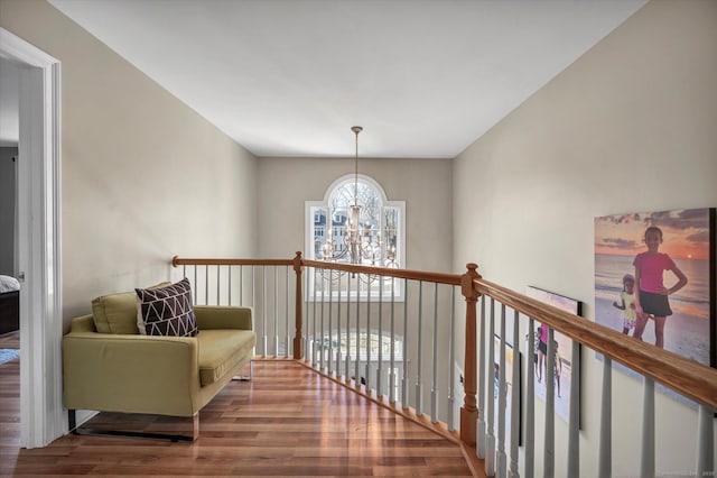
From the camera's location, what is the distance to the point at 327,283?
6.26 metres

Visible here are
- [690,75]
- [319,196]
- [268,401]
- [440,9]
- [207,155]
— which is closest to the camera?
[690,75]

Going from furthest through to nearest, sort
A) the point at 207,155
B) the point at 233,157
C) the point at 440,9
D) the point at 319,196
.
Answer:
the point at 319,196 → the point at 233,157 → the point at 207,155 → the point at 440,9

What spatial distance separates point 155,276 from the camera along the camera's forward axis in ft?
10.7

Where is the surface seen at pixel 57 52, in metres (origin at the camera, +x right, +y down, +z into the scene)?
(-1.71, -1.06, 2.15)

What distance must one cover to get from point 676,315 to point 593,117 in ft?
4.48

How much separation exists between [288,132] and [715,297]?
417cm

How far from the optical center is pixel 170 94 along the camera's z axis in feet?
11.2

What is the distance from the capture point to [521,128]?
143 inches

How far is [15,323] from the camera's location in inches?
174

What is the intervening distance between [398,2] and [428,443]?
7.98 ft

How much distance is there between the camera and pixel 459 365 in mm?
5555

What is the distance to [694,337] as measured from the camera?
1.72 m

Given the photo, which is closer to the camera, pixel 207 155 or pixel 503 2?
pixel 503 2

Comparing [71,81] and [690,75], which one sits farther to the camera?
[71,81]

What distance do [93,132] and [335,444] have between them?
8.00ft

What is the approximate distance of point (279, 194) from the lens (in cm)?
620

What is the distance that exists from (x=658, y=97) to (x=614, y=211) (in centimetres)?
67

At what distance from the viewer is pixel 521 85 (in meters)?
3.20

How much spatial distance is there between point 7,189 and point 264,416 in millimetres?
6131

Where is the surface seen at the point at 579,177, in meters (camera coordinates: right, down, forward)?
(1.57, -0.43, 2.69)

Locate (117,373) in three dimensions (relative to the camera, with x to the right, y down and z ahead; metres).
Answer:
(-1.34, 0.74, 2.10)

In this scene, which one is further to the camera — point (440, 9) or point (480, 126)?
point (480, 126)
